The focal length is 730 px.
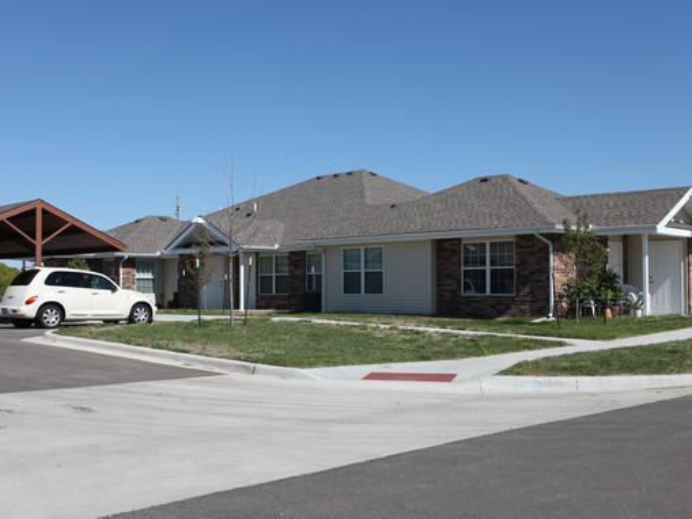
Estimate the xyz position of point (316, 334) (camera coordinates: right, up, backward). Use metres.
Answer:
(-0.69, -1.75, -16.89)

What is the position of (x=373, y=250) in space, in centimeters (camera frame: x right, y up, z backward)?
(95, 31, -2520)

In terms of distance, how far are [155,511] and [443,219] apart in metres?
19.8

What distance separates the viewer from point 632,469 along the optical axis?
227 inches

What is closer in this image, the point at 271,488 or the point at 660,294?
the point at 271,488

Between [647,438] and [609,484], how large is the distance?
182 cm

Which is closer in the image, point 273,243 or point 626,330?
point 626,330

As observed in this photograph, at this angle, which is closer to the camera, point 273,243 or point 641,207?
point 641,207

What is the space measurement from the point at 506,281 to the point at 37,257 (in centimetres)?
1389

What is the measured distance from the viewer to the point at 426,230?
23501 millimetres

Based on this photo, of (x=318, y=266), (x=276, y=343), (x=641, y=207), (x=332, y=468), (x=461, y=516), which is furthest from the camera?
(x=318, y=266)

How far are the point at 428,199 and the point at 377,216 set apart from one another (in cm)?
203

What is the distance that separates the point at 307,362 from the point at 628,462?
278 inches

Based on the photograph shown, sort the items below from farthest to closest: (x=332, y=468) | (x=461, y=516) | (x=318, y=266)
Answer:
1. (x=318, y=266)
2. (x=332, y=468)
3. (x=461, y=516)

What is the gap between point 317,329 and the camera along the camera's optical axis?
59.4ft

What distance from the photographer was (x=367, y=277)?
25319mm

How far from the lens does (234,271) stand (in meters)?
28.9

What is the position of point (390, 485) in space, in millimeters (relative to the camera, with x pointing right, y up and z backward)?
(342, -1717, -5494)

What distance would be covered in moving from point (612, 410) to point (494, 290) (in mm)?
13737

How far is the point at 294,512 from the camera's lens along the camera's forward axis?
4.88 metres

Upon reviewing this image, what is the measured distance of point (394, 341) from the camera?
15695 mm

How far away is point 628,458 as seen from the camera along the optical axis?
613cm

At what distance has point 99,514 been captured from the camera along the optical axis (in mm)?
4961
